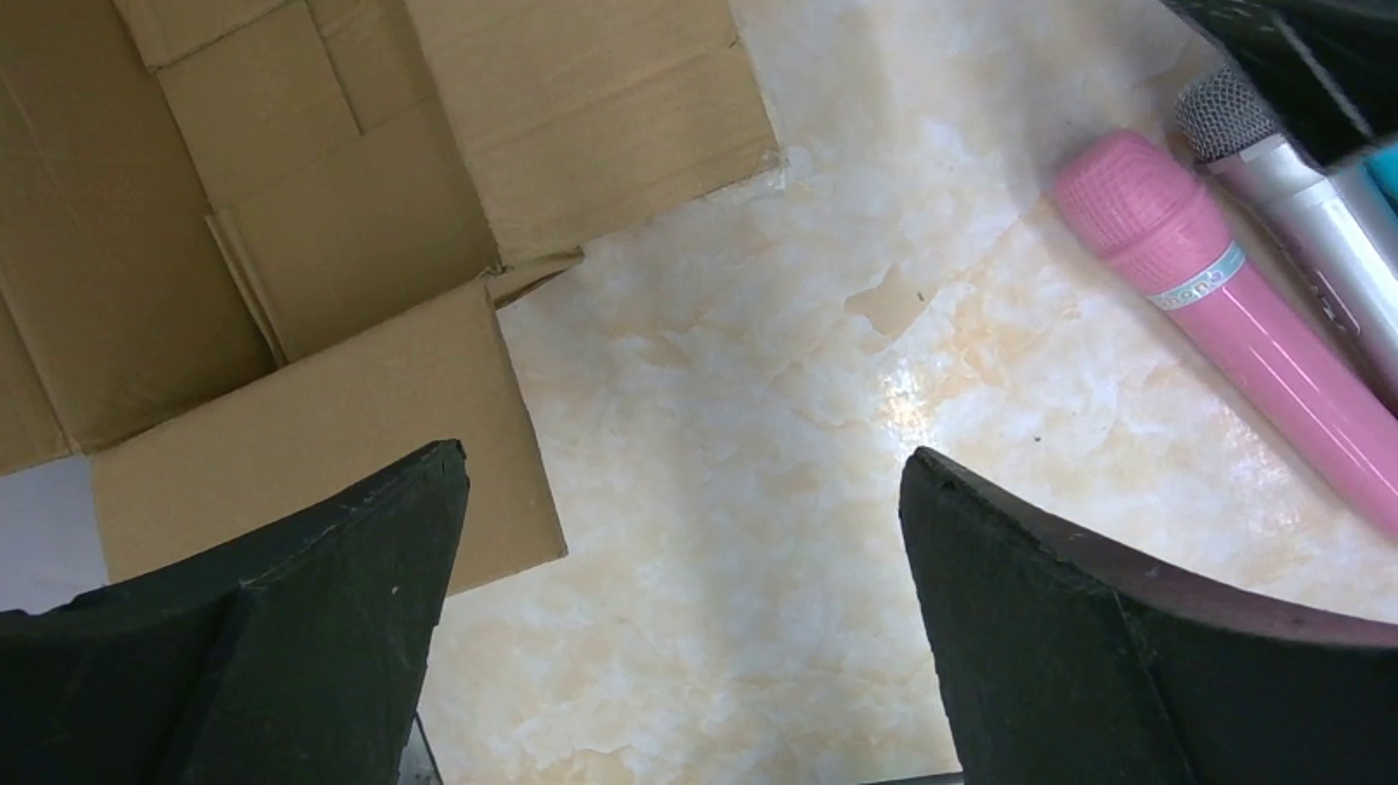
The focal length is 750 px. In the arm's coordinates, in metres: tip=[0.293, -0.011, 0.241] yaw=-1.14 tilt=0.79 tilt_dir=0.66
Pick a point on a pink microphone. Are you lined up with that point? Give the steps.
Pink microphone: pixel (1140, 212)
Where the gripper would land if lowered straight down: (779, 359)
Error right in the image ≈ 0.142 m
Error up in the image ≈ 0.065 m
Image right, in the arm's axes = (cos(yaw), sin(yaw)) = (cos(-1.14), sin(-1.14)) = (0.418, -0.909)
Image up, in the arm's axes = (-sin(yaw), cos(yaw)) = (0.909, 0.418)
Move = error right * image right + error up * image up = 0.142 * (0.418, -0.909) + 0.065 * (0.909, 0.418) = (0.118, -0.102) m
New position = tip + move = (0.293, -0.011) + (0.118, -0.102) = (0.411, -0.113) m
Length of the move = sqrt(0.118^2 + (-0.102)^2) = 0.156 m
Lined up (within 0.02 m)? 0.156 >= 0.02, so no
